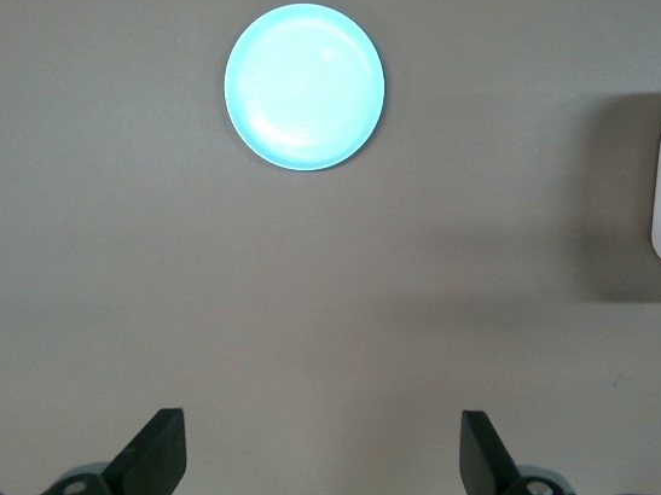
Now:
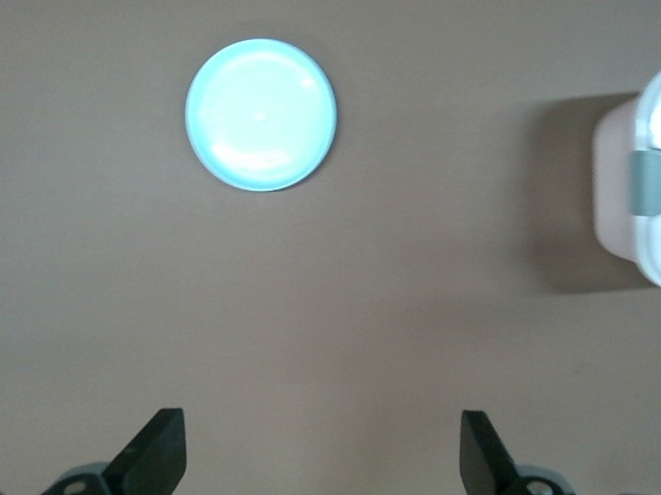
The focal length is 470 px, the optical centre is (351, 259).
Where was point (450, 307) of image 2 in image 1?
[488, 307]
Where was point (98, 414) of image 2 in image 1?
[111, 391]
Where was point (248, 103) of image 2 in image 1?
[291, 73]
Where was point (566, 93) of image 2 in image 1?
[635, 87]
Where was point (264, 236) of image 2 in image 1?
[297, 218]
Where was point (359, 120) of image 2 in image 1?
[409, 100]
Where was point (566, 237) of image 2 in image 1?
[618, 242]
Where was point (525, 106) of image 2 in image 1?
[589, 98]
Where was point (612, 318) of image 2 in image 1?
[658, 331]
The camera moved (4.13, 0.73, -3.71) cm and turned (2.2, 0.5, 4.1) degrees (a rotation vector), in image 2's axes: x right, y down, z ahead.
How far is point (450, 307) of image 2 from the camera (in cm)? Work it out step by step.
Same point in image 1: (488, 307)
Lens distortion: small
Without the rotation = (488, 307) rotated by (-2.2, -0.5, -4.1) degrees = (488, 315)
Parallax in x = 488 − 450 = 38 px
Pixels from centre = 488 − 351 = 137 px
Depth = (focal length × move right − pixels from centre × move ahead) / parallax = (470 × 4.13 − 137 × (-3.71)) / 38 = (1941.1 − (-508.27)) / 38 = 2449.37 / 38 = 64.5 cm
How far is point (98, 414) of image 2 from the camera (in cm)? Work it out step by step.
Same point in image 1: (111, 391)
Lens distortion: small
Without the rotation = (111, 391) rotated by (-2.2, -0.5, -4.1) degrees = (114, 429)
Parallax in x = 114 − 98 = 16 px
Pixels from centre = 114 − 351 = -237 px
Depth = (focal length × move right − pixels from centre × move ahead) / parallax = (470 × 4.13 − (-237) × (-3.71)) / 16 = (1941.1 − 879.27) / 16 = 1061.83 / 16 = 66.4 cm
